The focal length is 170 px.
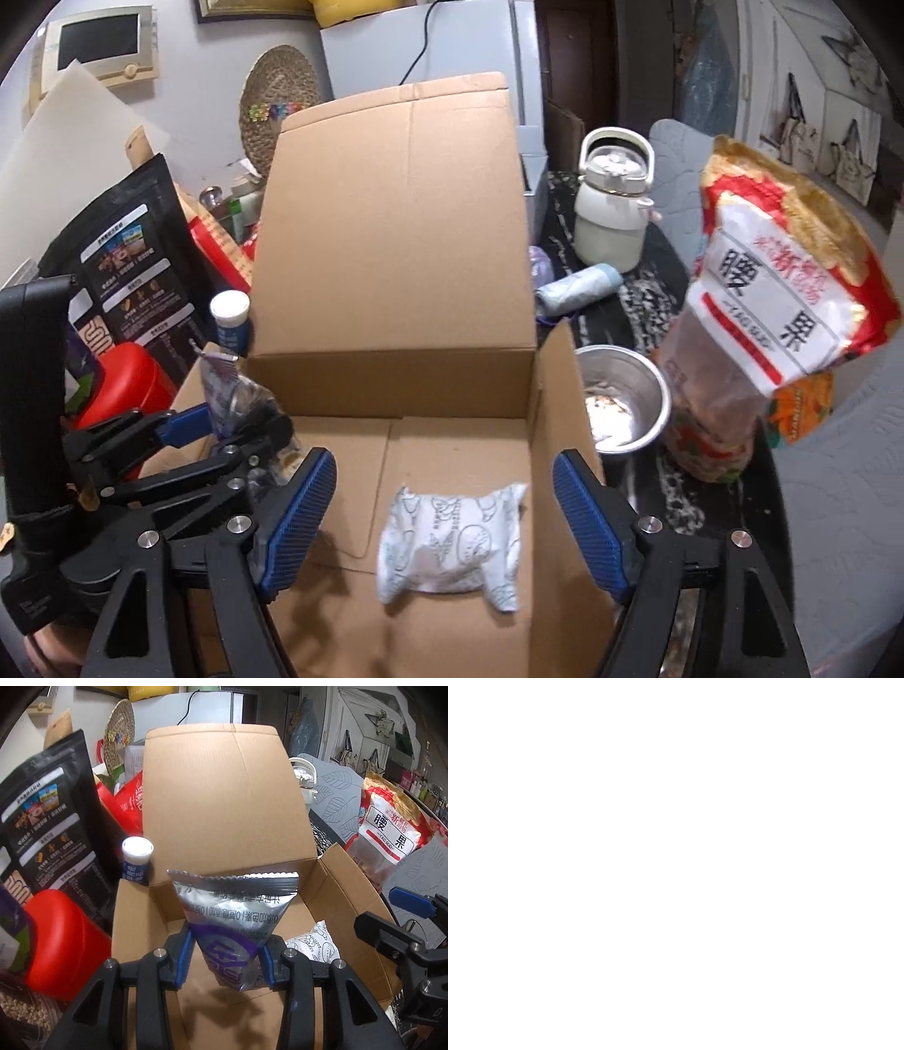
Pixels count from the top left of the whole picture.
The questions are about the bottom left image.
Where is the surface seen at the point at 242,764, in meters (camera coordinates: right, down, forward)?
(0.027, -0.157, 0.208)

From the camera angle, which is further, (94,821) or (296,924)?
(296,924)

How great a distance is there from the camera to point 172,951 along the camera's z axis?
0.081 m

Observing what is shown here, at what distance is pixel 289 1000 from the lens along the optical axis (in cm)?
5.0

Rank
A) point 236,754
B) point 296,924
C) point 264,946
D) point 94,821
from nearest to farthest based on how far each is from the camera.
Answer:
point 264,946, point 94,821, point 236,754, point 296,924

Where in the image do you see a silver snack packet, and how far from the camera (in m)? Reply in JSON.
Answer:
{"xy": [234, 918], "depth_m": 0.085}

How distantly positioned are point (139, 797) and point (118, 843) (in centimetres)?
14.9

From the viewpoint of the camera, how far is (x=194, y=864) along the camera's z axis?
19.3cm

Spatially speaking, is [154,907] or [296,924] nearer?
[154,907]

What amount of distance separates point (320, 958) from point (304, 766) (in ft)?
1.527

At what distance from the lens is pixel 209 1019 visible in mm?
155

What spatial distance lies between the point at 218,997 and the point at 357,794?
66.3 centimetres

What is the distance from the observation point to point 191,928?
3.84 inches

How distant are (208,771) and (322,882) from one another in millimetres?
225

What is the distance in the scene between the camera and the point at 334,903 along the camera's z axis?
0.668 ft

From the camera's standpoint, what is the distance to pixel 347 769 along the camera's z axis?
0.448 meters

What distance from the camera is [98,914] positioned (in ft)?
0.571

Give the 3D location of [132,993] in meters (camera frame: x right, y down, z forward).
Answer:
(-0.069, 0.089, 0.094)
